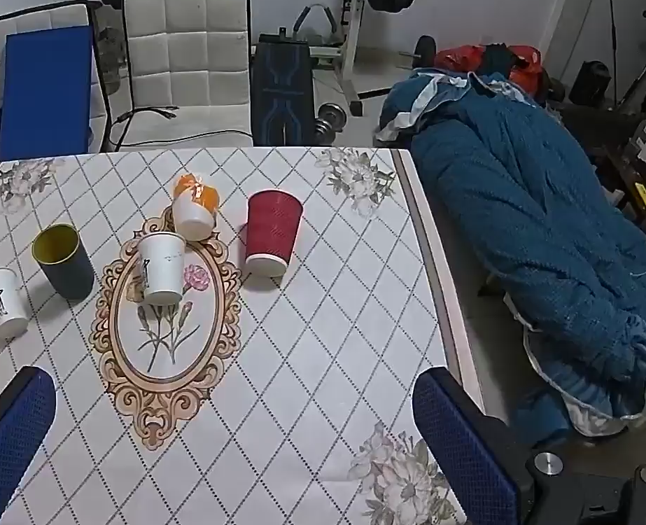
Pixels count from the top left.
**Question:** Tell me the distance between the camera and pixel (454, 49).
[1] 447 cm [2] 232 cm
**Answer:** [2]

**Question:** Tell me the distance between the camera and pixel (101, 38).
[1] 182 cm [2] 116 cm
**Answer:** [1]

**Question:** Tell me the distance between the camera and the blue blanket near (552, 248).
[1] 124 cm [2] 196 cm [3] 50 cm [4] 78 cm
**Answer:** [1]

**Question:** Tell me the distance between the camera and the orange-and-white cup near (197, 206).
[1] 63 cm [2] 117 cm [3] 399 cm [4] 216 cm
**Answer:** [1]

**Question:** Tell me the distance between the camera and pixel (90, 70).
[1] 30 cm [2] 57 cm [3] 16 cm [4] 107 cm
**Answer:** [4]

**Question:** Tell me the distance between the camera and the red paper cup near (272, 232).
[1] 174 cm [2] 104 cm [3] 290 cm [4] 63 cm
**Answer:** [4]

**Question:** Are the camera and pixel (577, 129) less than 140 cm apart?
[1] Yes [2] No
**Answer:** [2]

